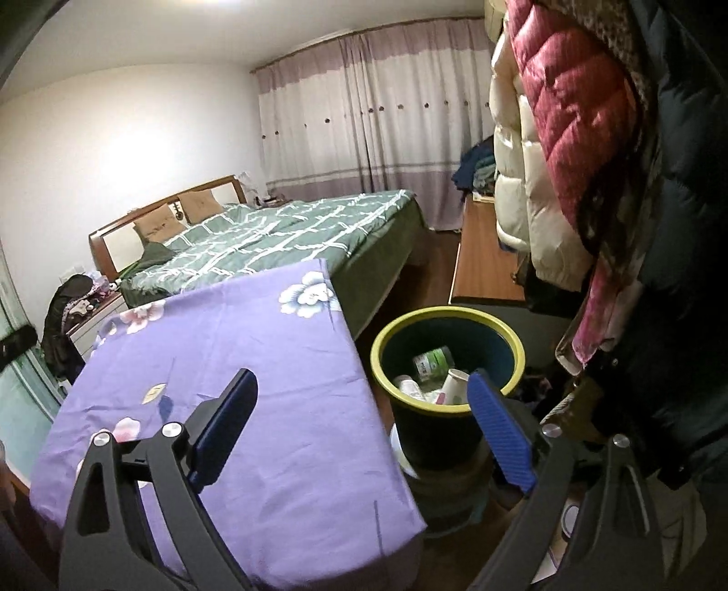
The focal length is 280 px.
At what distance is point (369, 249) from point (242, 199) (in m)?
2.424

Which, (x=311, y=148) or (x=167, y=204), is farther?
(x=311, y=148)

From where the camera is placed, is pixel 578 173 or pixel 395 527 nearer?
pixel 395 527

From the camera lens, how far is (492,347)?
1.448 ft

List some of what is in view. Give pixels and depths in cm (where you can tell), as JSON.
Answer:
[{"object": "yellow-rimmed bin", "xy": [448, 312], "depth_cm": 48.7}, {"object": "purple floral tablecloth", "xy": [237, 364]}]

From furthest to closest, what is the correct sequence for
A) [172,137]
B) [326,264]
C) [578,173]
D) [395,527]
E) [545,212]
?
[172,137]
[326,264]
[545,212]
[578,173]
[395,527]

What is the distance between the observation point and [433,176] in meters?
2.716

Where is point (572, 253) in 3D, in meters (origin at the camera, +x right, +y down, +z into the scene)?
(0.295, -0.062, 0.305)

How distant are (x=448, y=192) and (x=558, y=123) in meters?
2.768

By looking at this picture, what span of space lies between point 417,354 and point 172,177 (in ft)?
9.619

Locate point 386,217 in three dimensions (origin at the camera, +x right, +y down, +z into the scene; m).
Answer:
(0.154, -0.488, 1.667)

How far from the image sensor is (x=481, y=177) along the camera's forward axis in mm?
1937

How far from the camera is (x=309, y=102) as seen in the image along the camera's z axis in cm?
275.8

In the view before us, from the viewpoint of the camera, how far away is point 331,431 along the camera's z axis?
0.827 ft

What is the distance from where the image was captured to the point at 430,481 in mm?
437

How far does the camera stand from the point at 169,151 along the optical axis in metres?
2.055

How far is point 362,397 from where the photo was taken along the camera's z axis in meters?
0.285

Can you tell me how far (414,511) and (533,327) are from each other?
68.8cm
